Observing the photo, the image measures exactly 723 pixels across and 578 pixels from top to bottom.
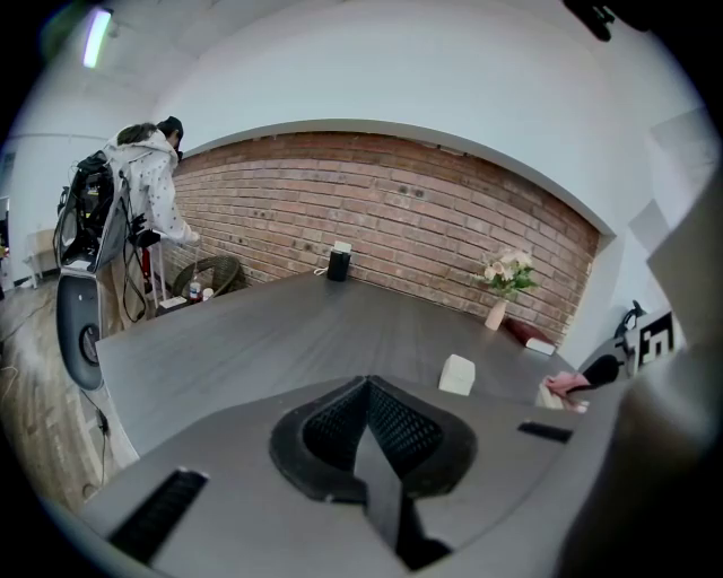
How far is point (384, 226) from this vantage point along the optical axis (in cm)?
72.0

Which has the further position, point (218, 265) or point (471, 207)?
point (218, 265)

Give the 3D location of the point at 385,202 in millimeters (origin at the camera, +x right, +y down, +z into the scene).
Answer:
(91, -386, 694)

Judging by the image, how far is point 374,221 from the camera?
0.724m

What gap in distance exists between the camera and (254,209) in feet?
2.749

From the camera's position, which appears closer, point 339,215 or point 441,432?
point 441,432

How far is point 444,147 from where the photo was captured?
0.574 meters

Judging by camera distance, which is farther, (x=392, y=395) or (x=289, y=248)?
(x=289, y=248)

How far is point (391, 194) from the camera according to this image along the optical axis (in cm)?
68.1

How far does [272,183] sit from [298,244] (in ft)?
1.299

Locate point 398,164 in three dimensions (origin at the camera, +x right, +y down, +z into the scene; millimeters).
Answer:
(146, -557, 640)

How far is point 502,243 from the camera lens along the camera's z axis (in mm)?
619

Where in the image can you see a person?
[147,186]

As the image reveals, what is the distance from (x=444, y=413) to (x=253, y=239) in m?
1.133

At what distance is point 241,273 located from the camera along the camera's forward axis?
3.139 feet

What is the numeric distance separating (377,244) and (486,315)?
2.016 ft

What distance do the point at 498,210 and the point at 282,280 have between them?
92.0 centimetres

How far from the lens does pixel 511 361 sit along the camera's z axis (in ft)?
1.212
